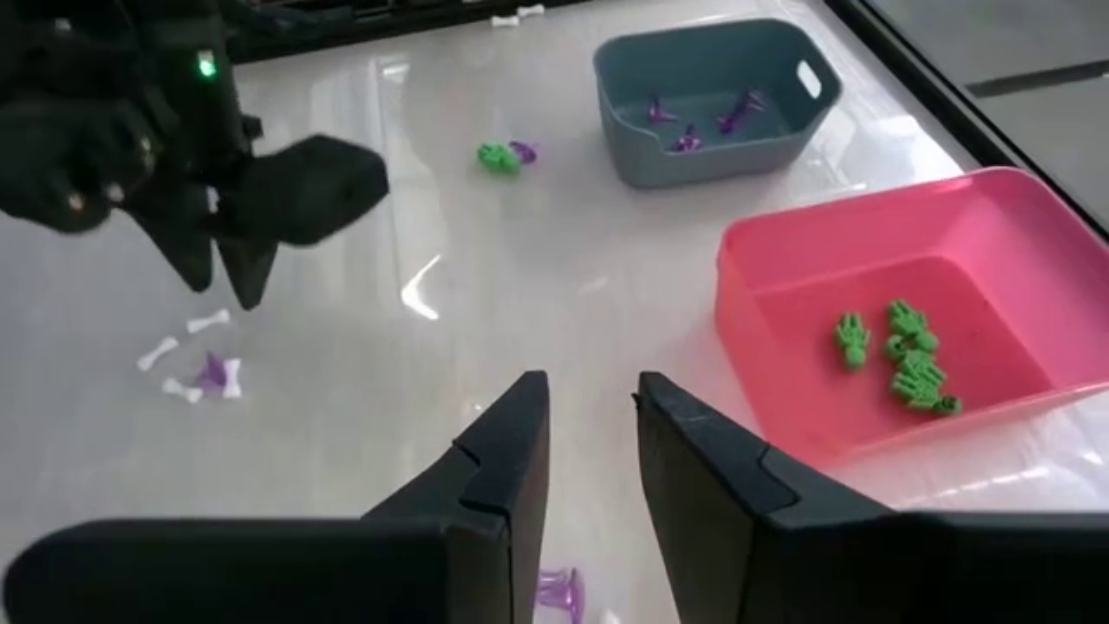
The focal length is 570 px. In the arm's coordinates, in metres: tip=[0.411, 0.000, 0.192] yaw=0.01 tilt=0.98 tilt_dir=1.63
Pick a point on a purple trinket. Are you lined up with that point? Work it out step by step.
Purple trinket: pixel (558, 595)
Going straight down, the gripper lands at: (602, 583)
Error right in the image ~ -0.021 m
Error up in the image ~ -0.005 m
Image right, in the arm's axes = (cos(yaw), sin(yaw)) = (cos(0.01), sin(0.01)) = (1.000, 0.010)
Image up, in the arm's axes = (-sin(yaw), cos(yaw)) = (-0.010, 1.000)
Move = error right * image right + error up * image up = -0.021 * (1.000, 0.010) + (-0.005) * (-0.010, 1.000) = (-0.021, -0.005) m
Target = tip + move = (0.411, 0.000) + (-0.021, -0.005) = (0.390, -0.005) m
Length of the move = sqrt((-0.021)**2 + (-0.005)**2) = 0.022 m
Lined up (within 0.02 m)? 0.022 >= 0.02, so no
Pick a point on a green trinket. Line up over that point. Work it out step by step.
Green trinket: pixel (499, 156)
Going straight down, the gripper lands at: (602, 583)
Error right in the image ~ -0.060 m
Error up in the image ~ 0.280 m
Image right, in the arm's axes = (cos(yaw), sin(yaw)) = (cos(0.01), sin(0.01)) = (1.000, 0.010)
Image up, in the arm's axes = (-sin(yaw), cos(yaw)) = (-0.010, 1.000)
Move = error right * image right + error up * image up = -0.060 * (1.000, 0.010) + 0.280 * (-0.010, 1.000) = (-0.063, 0.279) m
Target = tip + move = (0.411, 0.000) + (-0.063, 0.279) = (0.348, 0.279) m
Length of the move = sqrt((-0.063)**2 + 0.279**2) = 0.286 m
Lined up before moving (within 0.02 m)? 0.286 >= 0.02, so no
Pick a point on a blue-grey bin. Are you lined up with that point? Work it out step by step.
Blue-grey bin: pixel (789, 141)
Going straight down, the gripper lands at: (602, 583)
Error right in the image ~ 0.136 m
Error up in the image ~ 0.255 m
Image right, in the arm's axes = (cos(yaw), sin(yaw)) = (cos(0.01), sin(0.01)) = (1.000, 0.010)
Image up, in the arm's axes = (-sin(yaw), cos(yaw)) = (-0.010, 1.000)
Move = error right * image right + error up * image up = 0.136 * (1.000, 0.010) + 0.255 * (-0.010, 1.000) = (0.133, 0.256) m
Target = tip + move = (0.411, 0.000) + (0.133, 0.256) = (0.544, 0.256) m
Length of the move = sqrt(0.133**2 + 0.256**2) = 0.288 m
Lined up (within 0.02 m)? 0.288 >= 0.02, so no
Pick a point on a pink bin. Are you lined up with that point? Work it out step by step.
Pink bin: pixel (1023, 226)
Going straight down, the gripper lands at: (602, 583)
Error right in the image ~ 0.243 m
Error up in the image ~ 0.169 m
Image right, in the arm's axes = (cos(yaw), sin(yaw)) = (cos(0.01), sin(0.01)) = (1.000, 0.010)
Image up, in the arm's axes = (-sin(yaw), cos(yaw)) = (-0.010, 1.000)
Move = error right * image right + error up * image up = 0.243 * (1.000, 0.010) + 0.169 * (-0.010, 1.000) = (0.241, 0.171) m
Target = tip + move = (0.411, 0.000) + (0.241, 0.171) = (0.652, 0.171) m
Length of the move = sqrt(0.241**2 + 0.171**2) = 0.296 m
Lined up (within 0.02 m)? 0.296 >= 0.02, so no
